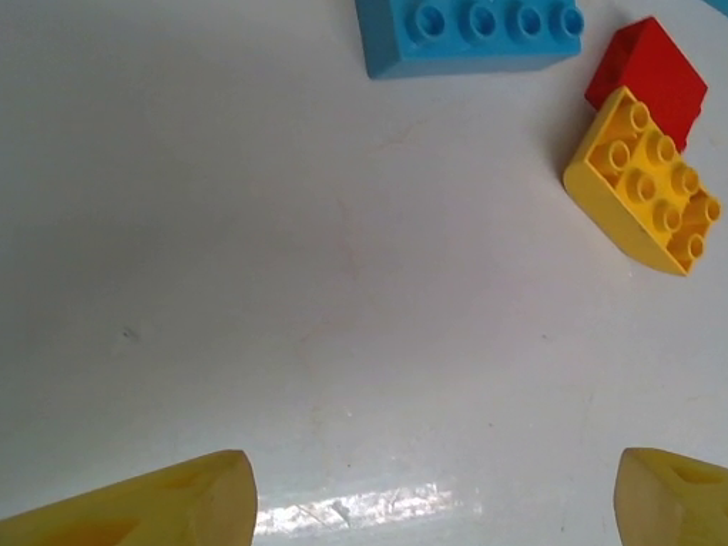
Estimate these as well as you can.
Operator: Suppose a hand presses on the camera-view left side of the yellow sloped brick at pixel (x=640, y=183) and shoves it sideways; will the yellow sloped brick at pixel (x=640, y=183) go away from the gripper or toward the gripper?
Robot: Away from the gripper
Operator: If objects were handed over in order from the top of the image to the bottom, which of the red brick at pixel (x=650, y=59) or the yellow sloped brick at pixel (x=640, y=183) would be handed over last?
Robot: The yellow sloped brick
